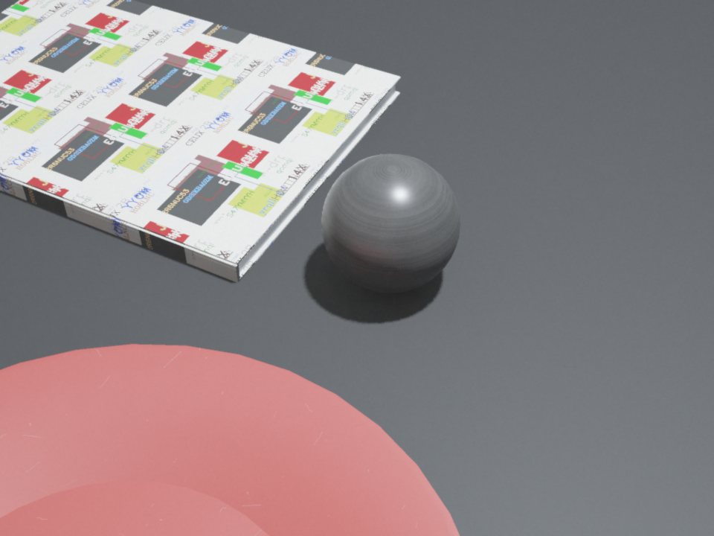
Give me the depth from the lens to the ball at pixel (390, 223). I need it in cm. 36.8 centimetres
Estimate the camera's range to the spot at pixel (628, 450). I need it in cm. 35.0 centimetres
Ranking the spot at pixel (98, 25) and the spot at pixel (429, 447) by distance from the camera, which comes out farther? the spot at pixel (98, 25)
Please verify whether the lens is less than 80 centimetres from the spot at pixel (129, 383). yes
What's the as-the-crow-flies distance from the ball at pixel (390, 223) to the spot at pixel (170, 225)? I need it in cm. 10.9 centimetres
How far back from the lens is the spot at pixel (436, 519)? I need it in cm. 31.0 centimetres
